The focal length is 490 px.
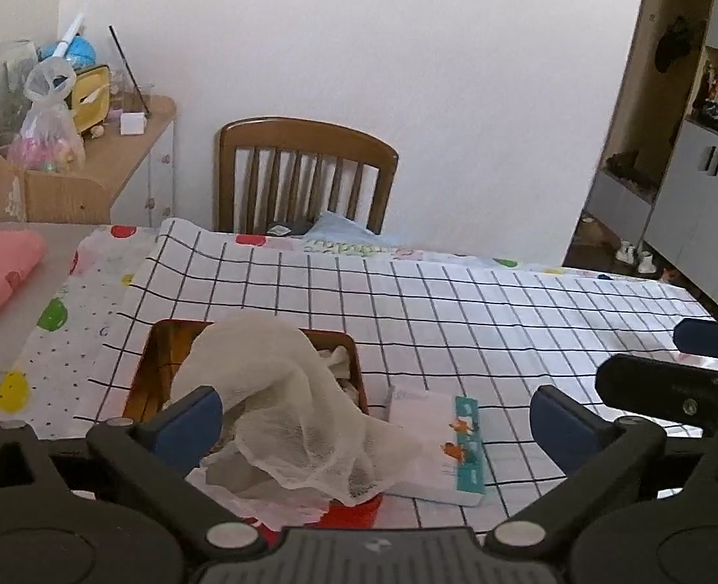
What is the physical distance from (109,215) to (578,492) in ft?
2.419

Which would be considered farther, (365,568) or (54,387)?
(54,387)

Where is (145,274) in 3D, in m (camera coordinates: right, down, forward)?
(-0.247, -0.018, 0.532)

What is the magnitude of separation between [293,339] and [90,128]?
0.825 m

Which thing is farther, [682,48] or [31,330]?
[682,48]

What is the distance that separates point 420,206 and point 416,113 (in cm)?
28.0

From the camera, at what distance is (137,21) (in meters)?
0.999

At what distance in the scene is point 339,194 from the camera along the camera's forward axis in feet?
4.128

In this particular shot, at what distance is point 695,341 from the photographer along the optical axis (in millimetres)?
206

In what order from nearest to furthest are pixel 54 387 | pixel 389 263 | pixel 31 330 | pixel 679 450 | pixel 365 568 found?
pixel 365 568 < pixel 679 450 < pixel 54 387 < pixel 31 330 < pixel 389 263

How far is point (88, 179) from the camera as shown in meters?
0.622

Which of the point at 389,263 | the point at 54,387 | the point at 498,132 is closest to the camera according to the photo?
the point at 54,387

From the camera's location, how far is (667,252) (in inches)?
95.83

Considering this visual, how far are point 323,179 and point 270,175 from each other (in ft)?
0.459

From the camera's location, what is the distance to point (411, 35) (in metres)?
1.136

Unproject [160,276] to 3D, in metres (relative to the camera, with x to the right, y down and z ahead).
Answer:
(-0.232, -0.017, 0.541)

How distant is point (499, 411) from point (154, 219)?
865 mm

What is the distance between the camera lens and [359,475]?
11.71 inches

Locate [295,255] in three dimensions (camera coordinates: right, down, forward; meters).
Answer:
(-0.086, -0.048, 0.658)

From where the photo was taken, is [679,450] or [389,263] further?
[389,263]

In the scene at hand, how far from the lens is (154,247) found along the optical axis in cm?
56.4

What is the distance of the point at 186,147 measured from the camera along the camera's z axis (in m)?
1.207

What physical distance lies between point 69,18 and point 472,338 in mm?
1210
